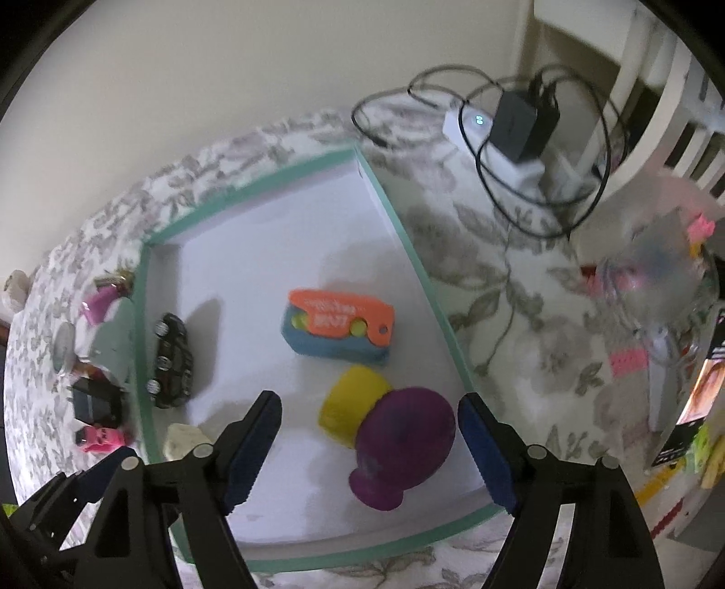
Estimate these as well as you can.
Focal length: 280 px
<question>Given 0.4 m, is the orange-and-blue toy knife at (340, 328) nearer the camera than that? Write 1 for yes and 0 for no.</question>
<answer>1</answer>
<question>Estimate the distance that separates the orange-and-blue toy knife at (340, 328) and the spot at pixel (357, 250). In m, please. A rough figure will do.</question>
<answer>0.07 m</answer>
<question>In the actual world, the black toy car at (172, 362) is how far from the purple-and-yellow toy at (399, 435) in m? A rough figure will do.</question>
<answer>0.16 m</answer>
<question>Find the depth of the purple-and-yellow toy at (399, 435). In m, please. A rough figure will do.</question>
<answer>0.11 m</answer>
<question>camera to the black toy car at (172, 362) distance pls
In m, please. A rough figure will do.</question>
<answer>0.16 m</answer>
